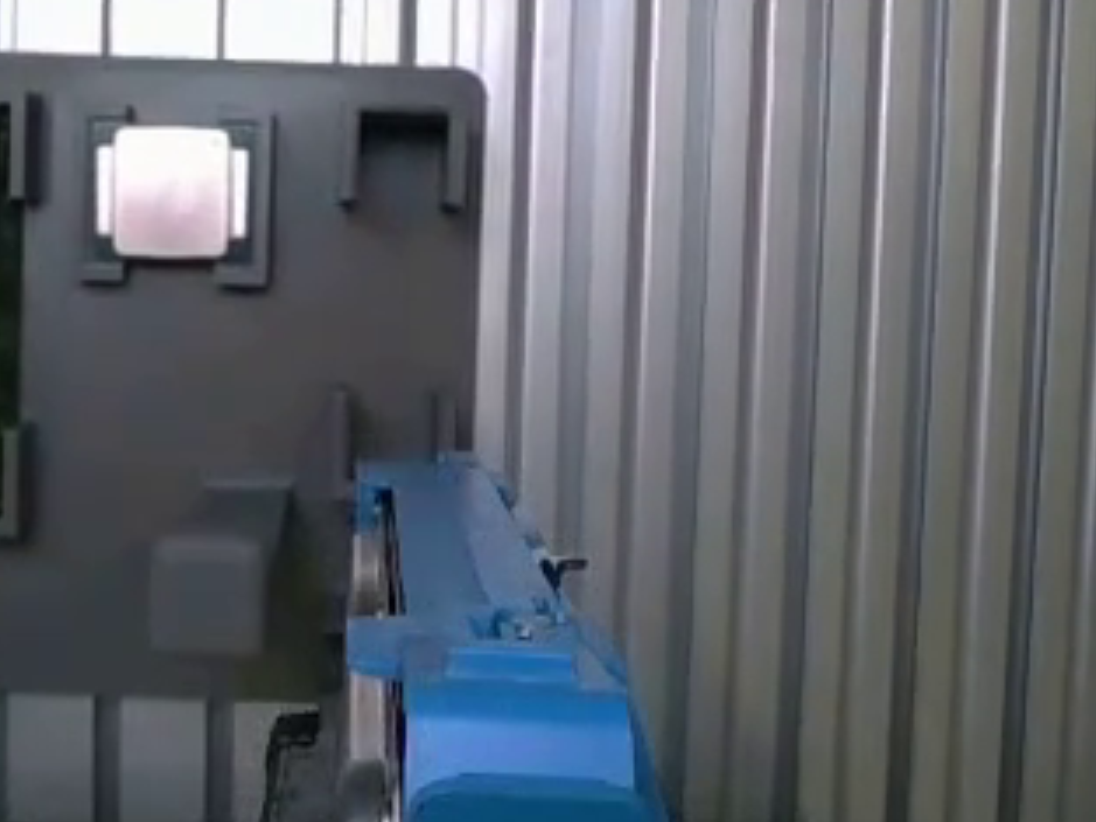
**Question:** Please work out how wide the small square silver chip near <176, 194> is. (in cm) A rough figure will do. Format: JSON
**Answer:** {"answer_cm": 4}

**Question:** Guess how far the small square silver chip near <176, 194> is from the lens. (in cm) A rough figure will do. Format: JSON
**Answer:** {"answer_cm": 45}

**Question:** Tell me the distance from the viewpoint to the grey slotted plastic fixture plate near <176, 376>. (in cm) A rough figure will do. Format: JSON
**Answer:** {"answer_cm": 46}

